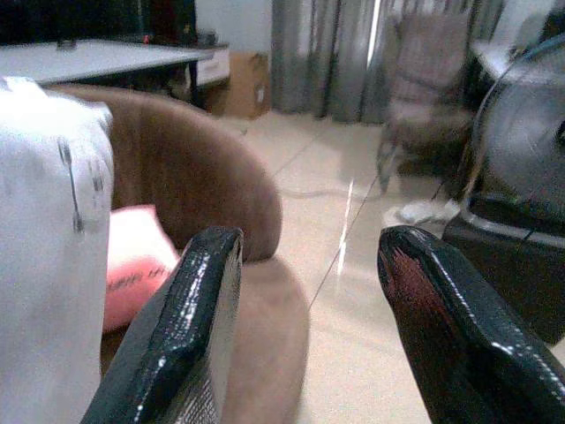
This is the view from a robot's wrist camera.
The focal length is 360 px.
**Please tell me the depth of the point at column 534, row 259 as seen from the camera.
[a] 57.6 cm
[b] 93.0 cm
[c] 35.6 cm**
b

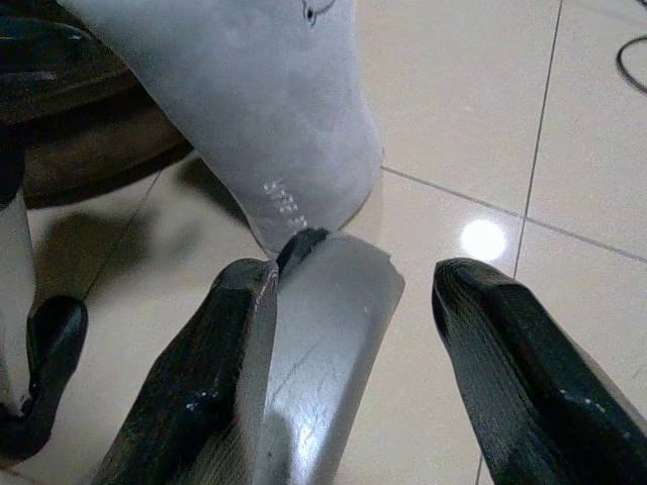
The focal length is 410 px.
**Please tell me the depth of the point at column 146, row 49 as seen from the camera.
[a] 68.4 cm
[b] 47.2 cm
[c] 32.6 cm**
c

